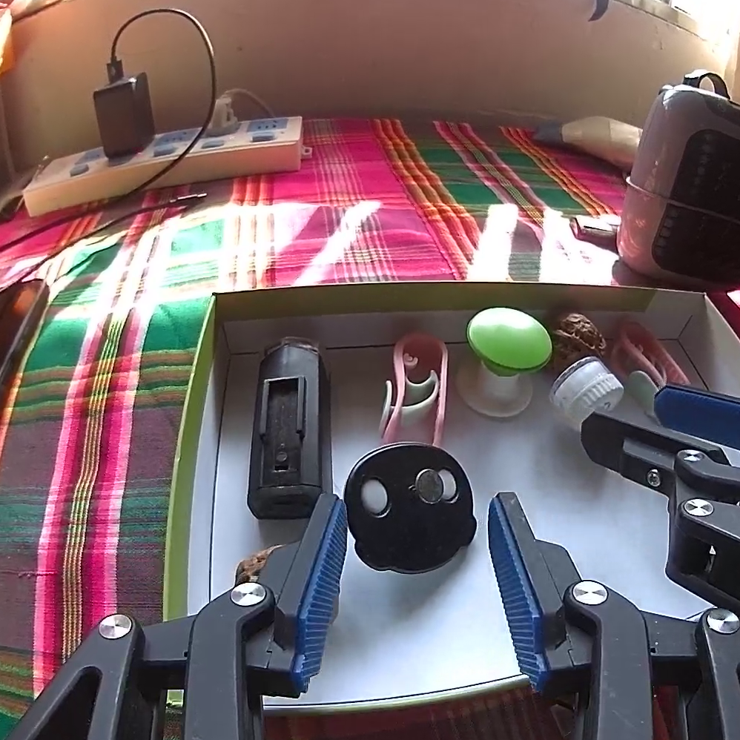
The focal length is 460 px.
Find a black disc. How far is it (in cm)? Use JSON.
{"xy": [423, 523], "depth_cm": 13.3}
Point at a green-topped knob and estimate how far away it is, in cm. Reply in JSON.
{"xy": [509, 339], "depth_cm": 16.7}
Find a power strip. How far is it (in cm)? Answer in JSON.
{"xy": [258, 144], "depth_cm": 29.4}
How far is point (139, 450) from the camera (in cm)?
15.5
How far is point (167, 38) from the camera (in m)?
0.313
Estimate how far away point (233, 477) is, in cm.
15.1
